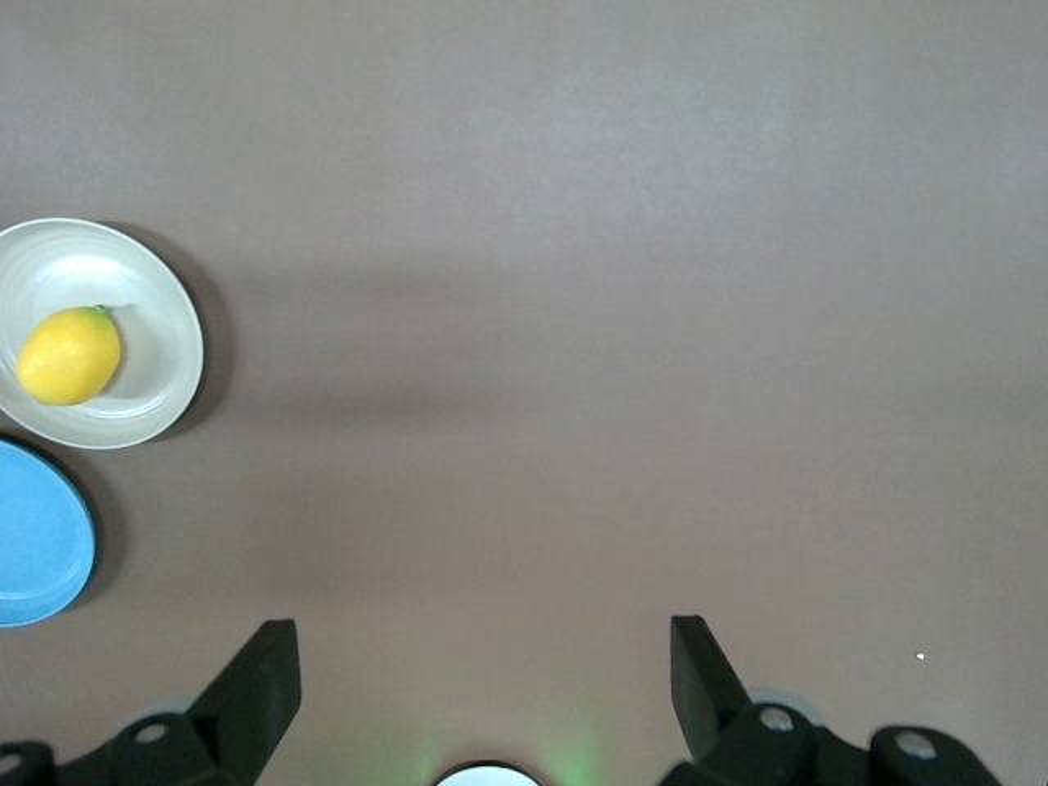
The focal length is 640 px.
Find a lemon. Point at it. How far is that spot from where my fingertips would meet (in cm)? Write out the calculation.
Where the fingertips would meet: pixel (486, 626), depth ≈ 16.4 cm
Lemon: pixel (71, 352), depth ≈ 50.3 cm
Ahead = object depth - fingertip depth = 50.3 - 16.4 = 33.9 cm
Right of the fingertips ≈ -35.6 cm
Down from the fingertips ≈ -9.4 cm
Total distance = sqrt(ahead^2 + right^2 + down^2) = sqrt(33.9^2 + (-35.6)^2 + (-9.4)^2) = 50.0 cm
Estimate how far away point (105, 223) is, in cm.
52.7
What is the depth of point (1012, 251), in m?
0.56
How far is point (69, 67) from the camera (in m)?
0.49
